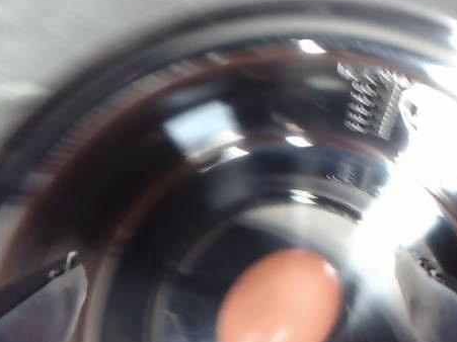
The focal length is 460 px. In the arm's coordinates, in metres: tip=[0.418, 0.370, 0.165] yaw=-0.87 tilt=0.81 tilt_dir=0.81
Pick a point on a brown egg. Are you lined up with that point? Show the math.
Brown egg: at (279, 311)
Spot straight below the gripper: (258, 298)
Gap right in the picture ~ 0.008 m
Gap up in the picture ~ -0.004 m
Picture right, in the arm's axes = (cos(yaw), sin(yaw)) = (cos(-0.87), sin(-0.87)) = (0.645, -0.764)
Picture up, in the arm's axes = (-sin(yaw), cos(yaw)) = (0.764, 0.645)
Move = gap right * picture right + gap up * picture up = 0.008 * (0.645, -0.764) + (-0.004) * (0.764, 0.645) = (0.002, -0.009) m
Target = tip + move = (0.418, 0.370) + (0.002, -0.009) = (0.420, 0.361) m
Distance to move = sqrt(0.002**2 + (-0.009)**2) = 0.009 m
Lined up (within 0.02 m)? 0.009 < 0.02, so yes
